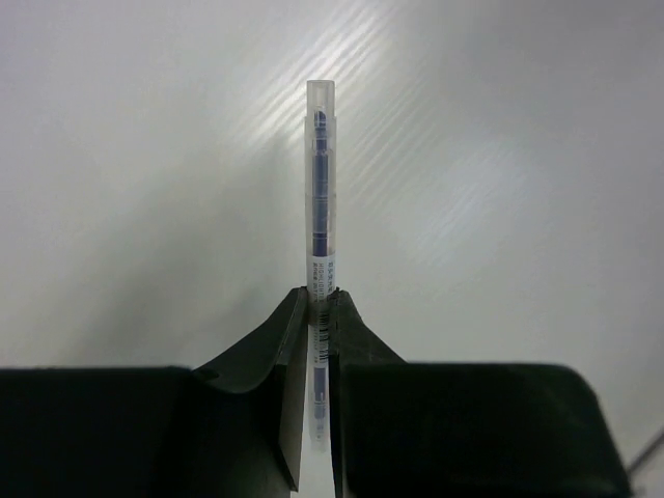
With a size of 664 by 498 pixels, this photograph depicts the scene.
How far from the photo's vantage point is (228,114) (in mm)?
191

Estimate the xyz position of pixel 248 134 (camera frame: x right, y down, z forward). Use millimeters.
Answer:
(-42, -55, 195)

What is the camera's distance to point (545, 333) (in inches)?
9.91

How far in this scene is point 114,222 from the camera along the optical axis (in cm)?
19.0

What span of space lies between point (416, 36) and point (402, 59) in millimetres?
14

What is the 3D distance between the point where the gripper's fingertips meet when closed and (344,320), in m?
0.040

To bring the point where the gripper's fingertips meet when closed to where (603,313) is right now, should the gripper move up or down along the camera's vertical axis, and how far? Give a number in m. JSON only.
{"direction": "down", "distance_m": 0.023}

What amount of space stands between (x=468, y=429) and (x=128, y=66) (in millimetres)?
204

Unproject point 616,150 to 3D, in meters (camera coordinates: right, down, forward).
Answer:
(0.166, -0.058, 0.238)

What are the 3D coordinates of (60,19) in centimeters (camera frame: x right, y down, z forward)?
(-11.7, -9.8, 17.1)

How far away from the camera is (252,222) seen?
20.3 centimetres

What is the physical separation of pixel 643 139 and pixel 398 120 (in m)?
0.156

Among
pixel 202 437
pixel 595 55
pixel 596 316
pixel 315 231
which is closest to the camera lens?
pixel 202 437

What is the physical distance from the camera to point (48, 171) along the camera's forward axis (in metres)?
0.180

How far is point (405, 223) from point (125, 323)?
15.1 centimetres

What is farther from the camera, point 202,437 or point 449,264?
point 449,264

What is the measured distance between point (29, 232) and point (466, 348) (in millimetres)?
235

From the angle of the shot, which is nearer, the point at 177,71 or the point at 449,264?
the point at 177,71

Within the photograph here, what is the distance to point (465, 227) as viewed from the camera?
0.227 metres

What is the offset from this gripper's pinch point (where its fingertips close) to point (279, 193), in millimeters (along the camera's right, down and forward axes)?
(-21, -46, 54)

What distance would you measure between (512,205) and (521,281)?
46 mm

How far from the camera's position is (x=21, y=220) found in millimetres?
182

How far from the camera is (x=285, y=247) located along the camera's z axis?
20.8 centimetres

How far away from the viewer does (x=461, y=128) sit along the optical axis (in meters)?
0.216

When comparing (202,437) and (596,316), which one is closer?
(202,437)

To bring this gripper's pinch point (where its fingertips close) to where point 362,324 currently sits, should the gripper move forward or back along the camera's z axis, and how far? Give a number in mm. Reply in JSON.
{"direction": "back", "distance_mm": 42}

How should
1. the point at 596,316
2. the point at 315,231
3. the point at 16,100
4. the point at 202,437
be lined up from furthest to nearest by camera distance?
the point at 596,316 → the point at 16,100 → the point at 315,231 → the point at 202,437
